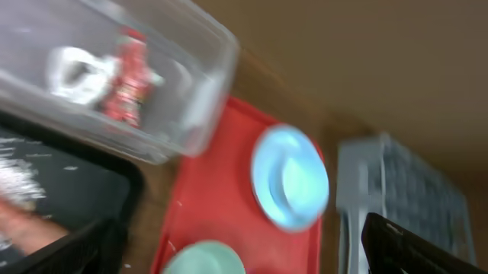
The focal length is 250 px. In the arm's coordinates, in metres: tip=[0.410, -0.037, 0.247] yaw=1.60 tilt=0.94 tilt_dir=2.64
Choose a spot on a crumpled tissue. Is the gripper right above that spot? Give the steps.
Crumpled tissue: pixel (72, 68)
Going straight down, the gripper lands at: (121, 218)
Offset right in the image ≈ -0.081 m
Offset up in the image ≈ 0.164 m
Image right, in the arm's axes = (cos(yaw), sin(yaw)) = (cos(1.60), sin(1.60)) = (-0.029, 1.000)
Image up, in the arm's axes = (-sin(yaw), cos(yaw)) = (-1.000, -0.029)
Move = offset right × image right + offset up × image up = -0.081 × (-0.029, 1.000) + 0.164 × (-1.000, -0.029) = (-0.162, -0.086) m
Target = tip + move = (0.410, -0.037) + (-0.162, -0.086) = (0.248, -0.123) m
Length of the move = √((-0.162)² + (-0.086)²) = 0.183 m
Lined up (within 0.02 m)? 0.183 ≥ 0.02, so no
